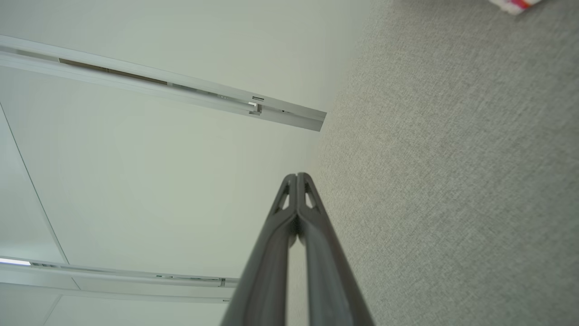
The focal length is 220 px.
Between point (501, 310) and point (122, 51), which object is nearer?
point (501, 310)

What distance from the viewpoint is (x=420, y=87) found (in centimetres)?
19.0

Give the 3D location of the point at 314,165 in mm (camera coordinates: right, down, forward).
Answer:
(47, 8, 409)

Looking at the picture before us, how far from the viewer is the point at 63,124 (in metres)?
0.688

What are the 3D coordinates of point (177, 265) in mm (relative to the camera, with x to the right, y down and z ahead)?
(-565, 529, 1122)

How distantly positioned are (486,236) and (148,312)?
4.820 ft

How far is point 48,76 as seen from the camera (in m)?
0.608

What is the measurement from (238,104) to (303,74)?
222mm

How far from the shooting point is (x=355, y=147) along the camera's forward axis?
27.2 centimetres

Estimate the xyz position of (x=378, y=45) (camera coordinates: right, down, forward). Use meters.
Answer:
(0.112, -0.144, 0.273)

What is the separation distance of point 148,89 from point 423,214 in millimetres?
750

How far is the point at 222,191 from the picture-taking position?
0.897m

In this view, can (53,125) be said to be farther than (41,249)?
No

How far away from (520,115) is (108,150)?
97.9 centimetres

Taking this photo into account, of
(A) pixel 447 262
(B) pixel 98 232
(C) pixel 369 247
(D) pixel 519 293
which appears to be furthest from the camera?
(B) pixel 98 232

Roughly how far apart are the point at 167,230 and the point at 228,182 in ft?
1.292

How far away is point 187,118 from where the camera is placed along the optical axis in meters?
0.720

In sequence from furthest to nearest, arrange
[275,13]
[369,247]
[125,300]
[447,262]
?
[125,300] > [275,13] > [369,247] > [447,262]

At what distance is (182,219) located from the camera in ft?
3.153

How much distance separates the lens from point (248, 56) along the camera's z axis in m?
0.627

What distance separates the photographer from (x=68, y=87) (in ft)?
2.069

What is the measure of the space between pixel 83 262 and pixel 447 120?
1522 mm
